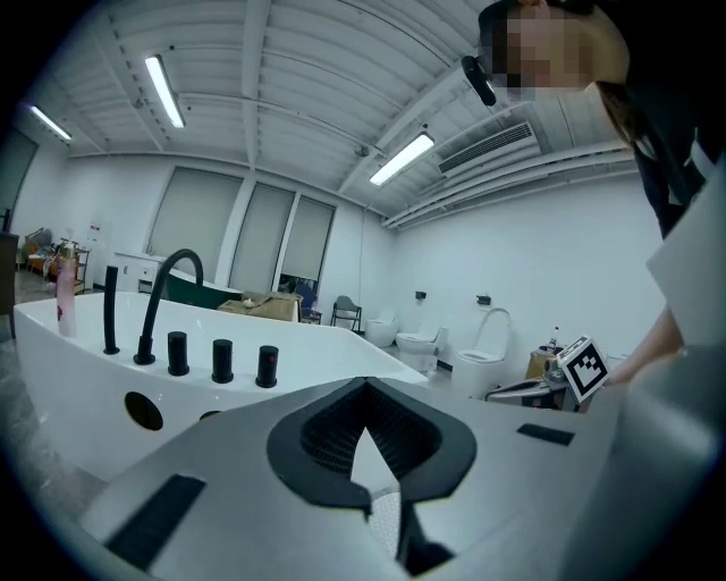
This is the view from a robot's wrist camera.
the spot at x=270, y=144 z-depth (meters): 2.1
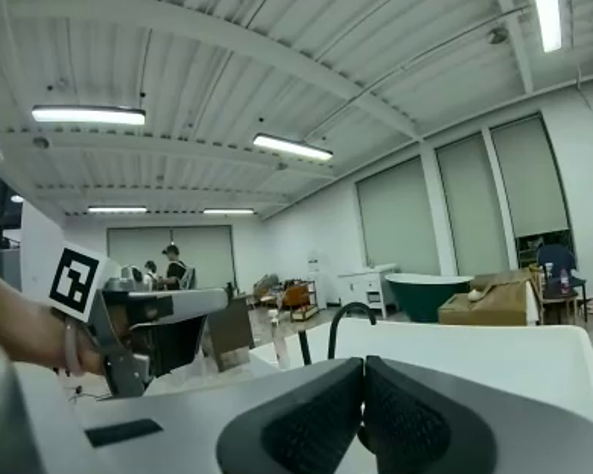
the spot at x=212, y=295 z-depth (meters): 0.2
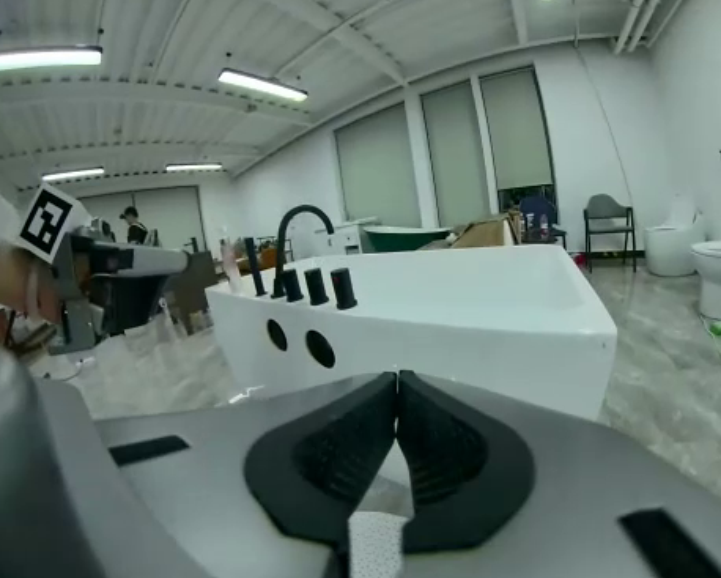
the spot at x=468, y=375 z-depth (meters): 0.4
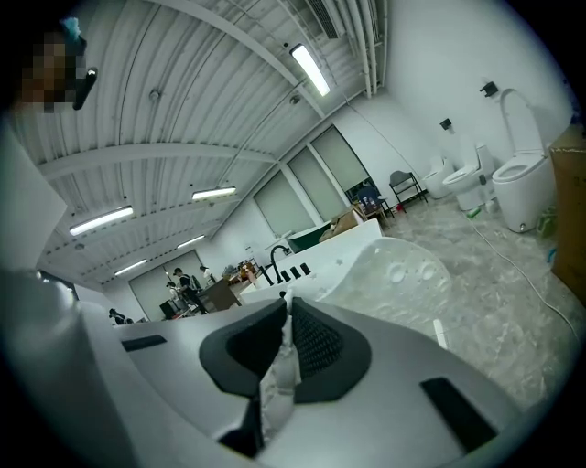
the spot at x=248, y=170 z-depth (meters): 3.7
